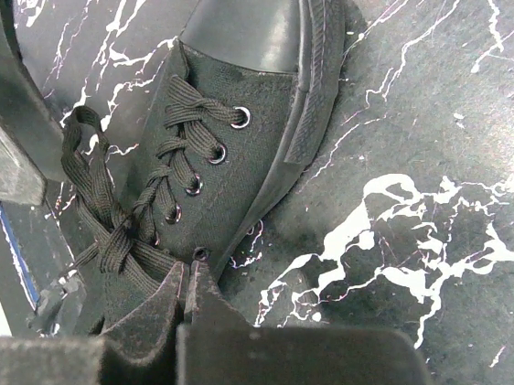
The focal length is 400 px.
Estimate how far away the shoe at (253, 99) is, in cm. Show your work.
True size ≈ 14.4 cm
Edges: (95, 238), (344, 21)
Size in the image = √((344 - 95)² + (238 - 21)²) = 330 px
Distance from the camera = focal length · true size / size in the image = 400 · 14.4 / 330 = 17.5 cm
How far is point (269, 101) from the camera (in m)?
0.155
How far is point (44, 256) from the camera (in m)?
0.332
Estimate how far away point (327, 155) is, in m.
0.182
